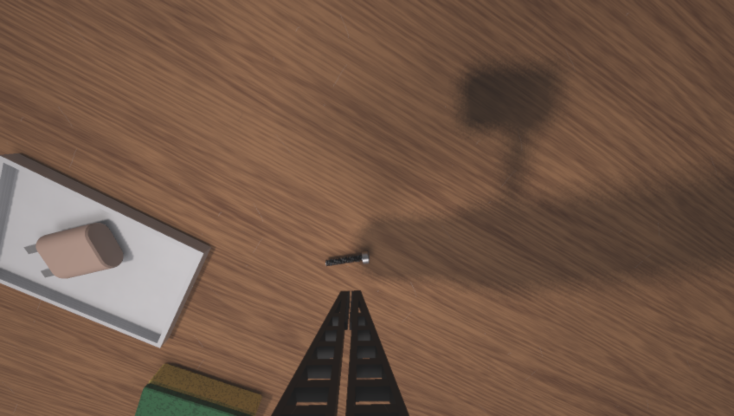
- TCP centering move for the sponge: 15.2 cm left, then 14.1 cm down
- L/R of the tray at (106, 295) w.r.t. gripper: Left
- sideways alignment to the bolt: 0.4 cm left
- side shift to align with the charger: 20.9 cm left
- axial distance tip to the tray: 6.0 cm
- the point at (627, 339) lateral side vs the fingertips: Right
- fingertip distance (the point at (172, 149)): 17.3 cm
